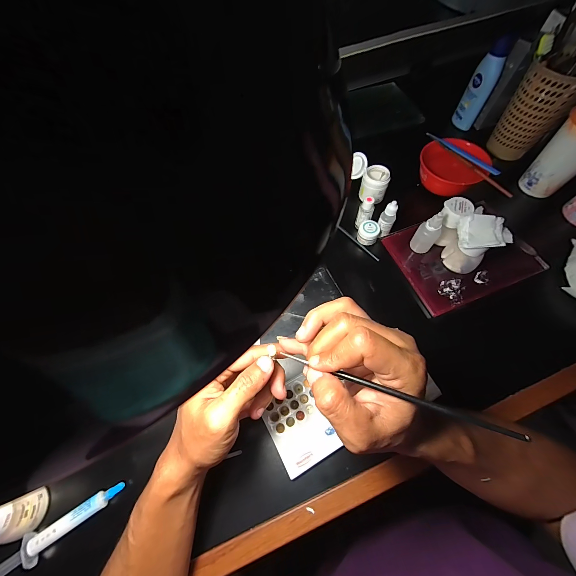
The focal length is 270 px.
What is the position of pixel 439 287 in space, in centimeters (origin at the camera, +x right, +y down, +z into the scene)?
(22.3, 0.0, 39.2)

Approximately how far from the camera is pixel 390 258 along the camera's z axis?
42.3cm

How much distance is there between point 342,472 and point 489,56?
0.69m

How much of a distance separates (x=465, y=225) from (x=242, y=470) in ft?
1.36

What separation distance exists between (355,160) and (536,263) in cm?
32.2

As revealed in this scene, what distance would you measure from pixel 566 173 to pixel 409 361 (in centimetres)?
49.5

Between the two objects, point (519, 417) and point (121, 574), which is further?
point (519, 417)

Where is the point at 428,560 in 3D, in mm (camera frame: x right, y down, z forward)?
(152, 294, 288)

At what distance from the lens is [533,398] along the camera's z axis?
0.33 meters

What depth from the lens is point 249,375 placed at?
0.730 ft

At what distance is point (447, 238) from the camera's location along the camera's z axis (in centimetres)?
41.0

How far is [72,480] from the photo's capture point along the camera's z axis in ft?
1.12

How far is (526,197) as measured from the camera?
1.624 feet

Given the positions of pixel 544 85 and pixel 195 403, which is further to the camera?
pixel 544 85

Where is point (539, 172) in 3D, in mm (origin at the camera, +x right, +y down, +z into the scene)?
(417, -192, 443)

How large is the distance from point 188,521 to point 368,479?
18.9cm

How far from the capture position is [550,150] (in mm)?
422

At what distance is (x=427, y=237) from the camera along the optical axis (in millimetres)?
394

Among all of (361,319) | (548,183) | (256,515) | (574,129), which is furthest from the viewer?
(548,183)

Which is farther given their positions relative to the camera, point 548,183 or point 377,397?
point 548,183

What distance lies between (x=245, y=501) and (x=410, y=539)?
227 mm

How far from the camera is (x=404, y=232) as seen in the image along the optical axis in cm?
43.2

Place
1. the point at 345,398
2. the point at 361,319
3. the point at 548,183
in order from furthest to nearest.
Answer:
1. the point at 548,183
2. the point at 361,319
3. the point at 345,398
